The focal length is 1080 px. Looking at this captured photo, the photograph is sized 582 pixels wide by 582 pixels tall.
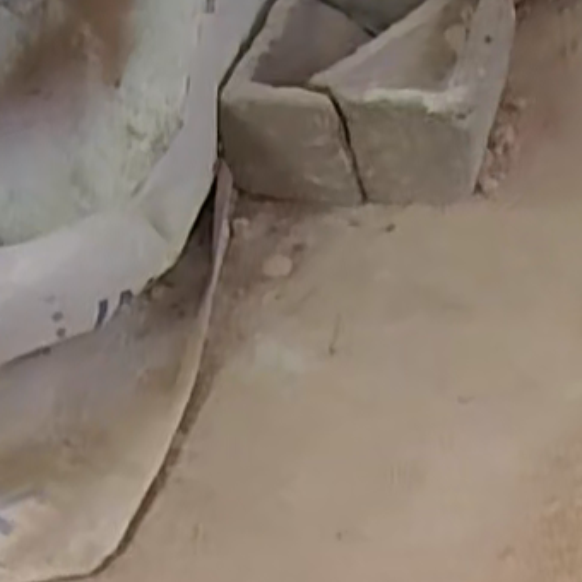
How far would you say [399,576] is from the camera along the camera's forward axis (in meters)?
0.650

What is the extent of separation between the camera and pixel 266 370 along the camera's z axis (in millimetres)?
756

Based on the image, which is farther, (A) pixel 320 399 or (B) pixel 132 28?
(B) pixel 132 28

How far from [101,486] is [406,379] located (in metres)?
0.211

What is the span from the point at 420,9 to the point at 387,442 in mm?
368

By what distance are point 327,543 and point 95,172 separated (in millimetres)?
294

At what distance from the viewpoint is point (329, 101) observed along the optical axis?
759mm

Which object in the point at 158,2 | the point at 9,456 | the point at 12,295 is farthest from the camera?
the point at 158,2

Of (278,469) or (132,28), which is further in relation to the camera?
(132,28)

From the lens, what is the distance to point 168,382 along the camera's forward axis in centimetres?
76.4

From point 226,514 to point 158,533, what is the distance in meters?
0.044

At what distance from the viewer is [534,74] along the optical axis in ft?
3.092

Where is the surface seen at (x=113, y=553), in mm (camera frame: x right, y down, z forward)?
(-107, 160, 678)

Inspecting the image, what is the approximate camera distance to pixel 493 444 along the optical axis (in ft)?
2.290

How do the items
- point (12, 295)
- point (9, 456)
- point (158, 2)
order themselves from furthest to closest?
point (158, 2) → point (9, 456) → point (12, 295)

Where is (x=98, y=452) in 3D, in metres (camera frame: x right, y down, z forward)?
(-0.126, 0.106, 0.734)

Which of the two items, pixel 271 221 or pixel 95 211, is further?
pixel 271 221

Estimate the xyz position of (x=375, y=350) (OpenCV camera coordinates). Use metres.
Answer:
(0.059, 0.041, 0.759)

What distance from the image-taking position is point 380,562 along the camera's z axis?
658 millimetres

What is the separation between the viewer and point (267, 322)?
0.776 m

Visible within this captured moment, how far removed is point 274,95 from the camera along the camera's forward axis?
78.3 cm

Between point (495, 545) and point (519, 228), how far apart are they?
0.891ft

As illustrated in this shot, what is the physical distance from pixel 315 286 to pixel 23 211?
0.212m
